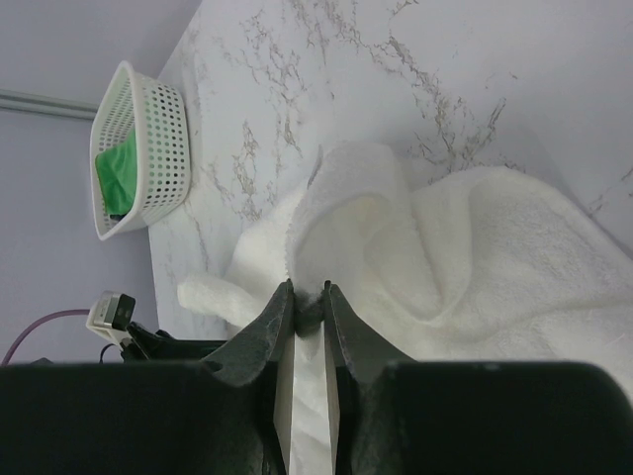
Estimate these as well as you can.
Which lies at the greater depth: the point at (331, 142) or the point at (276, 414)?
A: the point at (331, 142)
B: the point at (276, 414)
A
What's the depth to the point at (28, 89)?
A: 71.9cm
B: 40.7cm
A
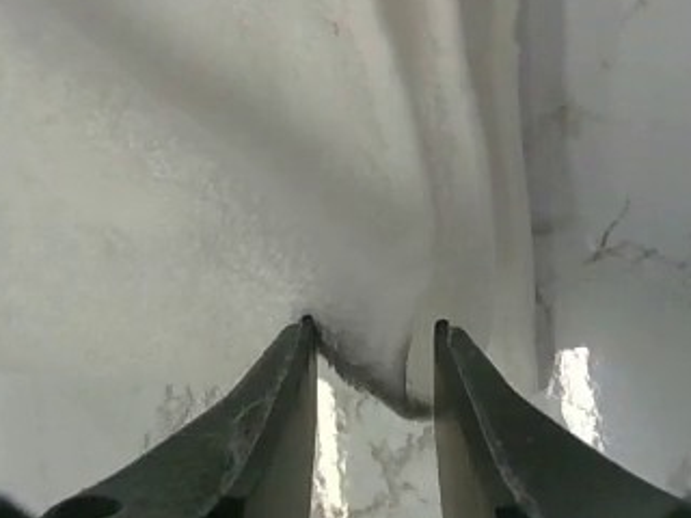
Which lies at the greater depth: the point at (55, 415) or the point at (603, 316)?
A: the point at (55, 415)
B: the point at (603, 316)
A
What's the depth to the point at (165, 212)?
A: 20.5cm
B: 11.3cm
A
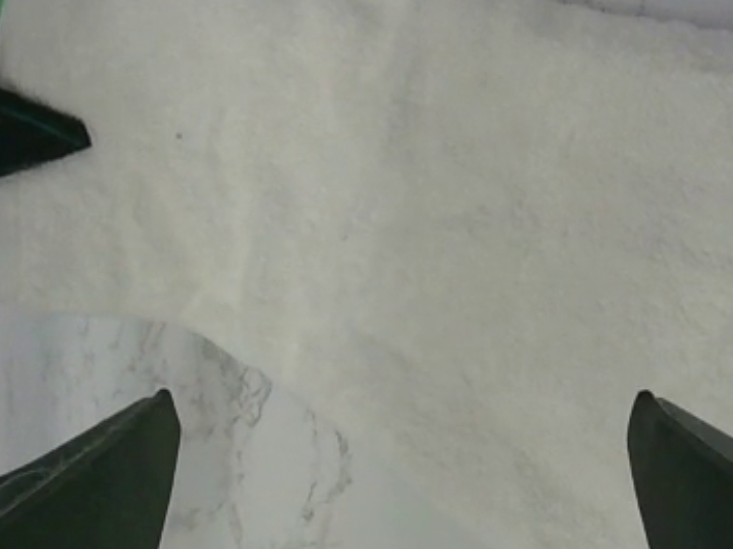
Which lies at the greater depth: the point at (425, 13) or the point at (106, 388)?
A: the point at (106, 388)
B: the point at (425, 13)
A
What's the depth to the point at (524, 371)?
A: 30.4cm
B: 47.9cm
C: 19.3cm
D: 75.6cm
A
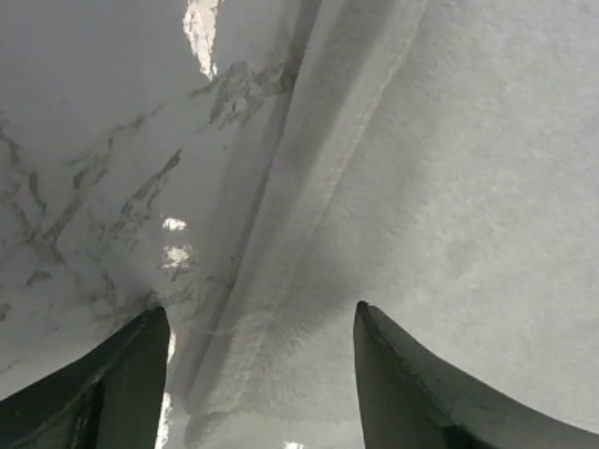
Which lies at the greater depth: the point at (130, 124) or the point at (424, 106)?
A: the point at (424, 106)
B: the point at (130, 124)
A
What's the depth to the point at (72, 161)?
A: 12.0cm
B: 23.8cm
A
